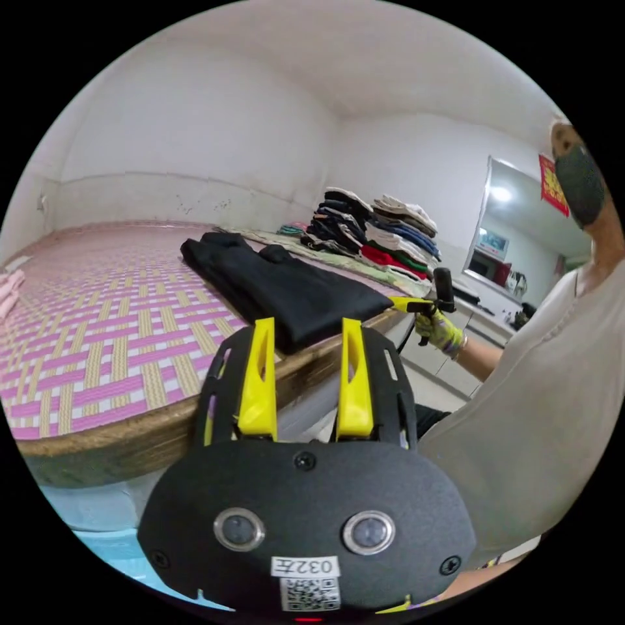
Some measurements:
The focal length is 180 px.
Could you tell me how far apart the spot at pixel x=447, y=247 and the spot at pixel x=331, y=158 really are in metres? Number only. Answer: 1.82
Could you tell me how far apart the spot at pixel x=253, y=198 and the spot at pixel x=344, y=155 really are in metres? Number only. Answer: 1.31
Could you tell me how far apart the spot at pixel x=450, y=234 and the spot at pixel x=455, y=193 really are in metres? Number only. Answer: 0.46
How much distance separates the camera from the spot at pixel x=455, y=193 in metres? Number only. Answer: 1.23
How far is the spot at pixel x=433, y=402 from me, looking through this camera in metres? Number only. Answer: 1.18
